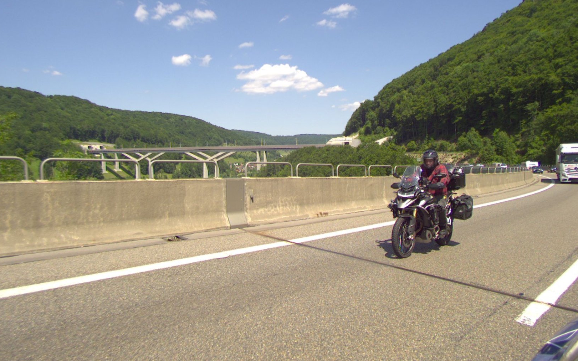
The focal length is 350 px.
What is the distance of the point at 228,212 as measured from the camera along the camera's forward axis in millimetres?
8540

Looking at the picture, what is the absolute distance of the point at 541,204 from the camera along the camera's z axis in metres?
14.7

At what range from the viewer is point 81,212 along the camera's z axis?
642cm

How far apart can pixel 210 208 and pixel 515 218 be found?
8.82 metres

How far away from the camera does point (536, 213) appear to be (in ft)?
38.7

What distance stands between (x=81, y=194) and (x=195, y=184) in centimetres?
234

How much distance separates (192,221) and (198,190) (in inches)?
27.1

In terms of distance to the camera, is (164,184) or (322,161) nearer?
(164,184)

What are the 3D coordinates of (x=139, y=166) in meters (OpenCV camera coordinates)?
(-3.09, -0.28, 7.15)

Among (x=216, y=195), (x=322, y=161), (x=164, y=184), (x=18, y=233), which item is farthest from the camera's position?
(x=322, y=161)

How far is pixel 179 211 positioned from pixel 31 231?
2.70 m

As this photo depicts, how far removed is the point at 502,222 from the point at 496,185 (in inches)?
636

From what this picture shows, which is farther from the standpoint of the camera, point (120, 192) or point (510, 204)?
point (510, 204)

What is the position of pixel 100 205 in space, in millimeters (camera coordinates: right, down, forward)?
(-3611, 455, 6624)

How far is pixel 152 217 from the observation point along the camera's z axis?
730cm

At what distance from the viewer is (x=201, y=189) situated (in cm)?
809

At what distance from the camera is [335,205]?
11.3m

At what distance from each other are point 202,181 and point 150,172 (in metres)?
1.19

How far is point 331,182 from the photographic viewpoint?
11259 millimetres

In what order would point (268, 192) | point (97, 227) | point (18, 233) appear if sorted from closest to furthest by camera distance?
point (18, 233) < point (97, 227) < point (268, 192)

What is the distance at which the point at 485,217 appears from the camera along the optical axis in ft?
34.8

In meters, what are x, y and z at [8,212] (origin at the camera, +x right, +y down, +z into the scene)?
(-4.64, 0.52, 5.67)

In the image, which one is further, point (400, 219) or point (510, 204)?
point (510, 204)
